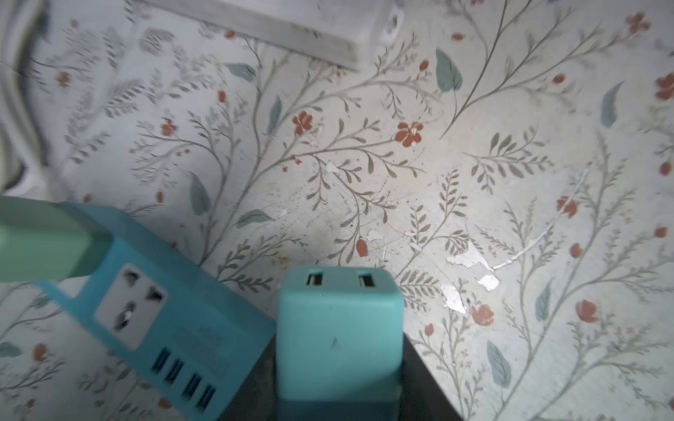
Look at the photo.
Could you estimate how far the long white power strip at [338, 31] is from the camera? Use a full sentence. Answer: The image puts the long white power strip at [338, 31] at a depth of 147 mm.
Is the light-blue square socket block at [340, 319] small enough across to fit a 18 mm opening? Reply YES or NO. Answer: NO
